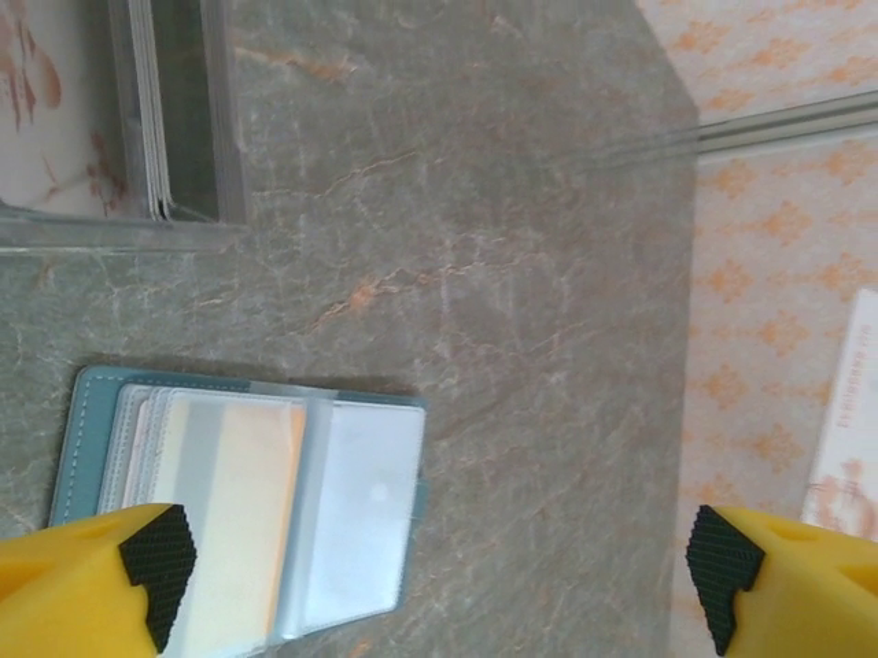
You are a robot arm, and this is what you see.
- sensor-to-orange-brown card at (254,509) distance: 19.5 centimeters
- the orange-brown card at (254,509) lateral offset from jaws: 6.7 centimeters left
